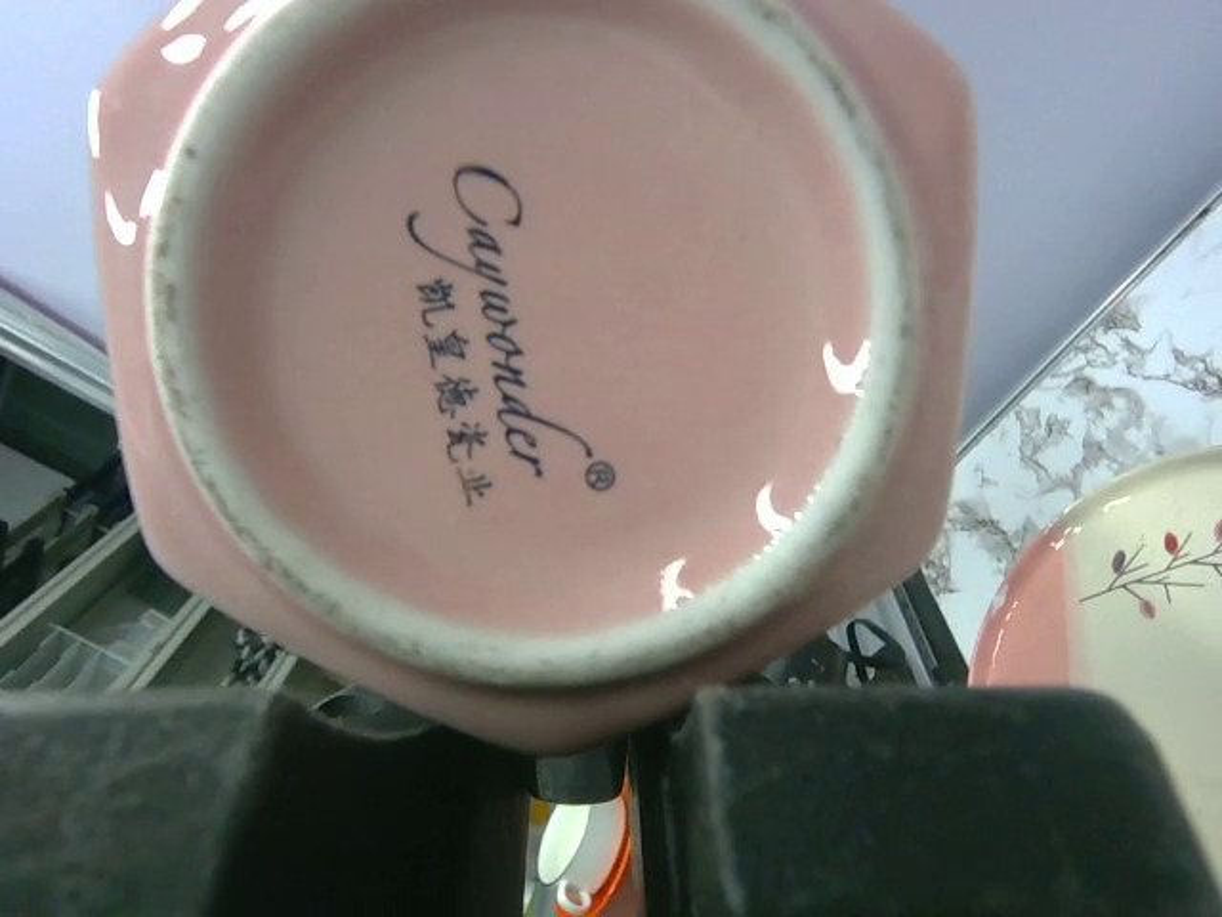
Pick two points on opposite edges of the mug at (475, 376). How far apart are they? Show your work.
Real size ≈ 7.8 cm
Endpoints: (113, 376), (959, 376)
Size in the image = 959 - 113 = 846 px
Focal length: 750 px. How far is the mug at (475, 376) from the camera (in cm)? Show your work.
Distance from the camera = focal length * real size / size in the image = 750 * 7.8 / 846 = 6.9 cm
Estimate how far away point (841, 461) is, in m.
0.066
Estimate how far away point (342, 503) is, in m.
0.066
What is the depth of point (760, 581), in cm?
6.5
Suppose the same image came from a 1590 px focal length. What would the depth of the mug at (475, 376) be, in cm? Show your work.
Distance from the camera = focal length * real size / size in the image = 1590 * 7.8 / 846 = 14.7 cm
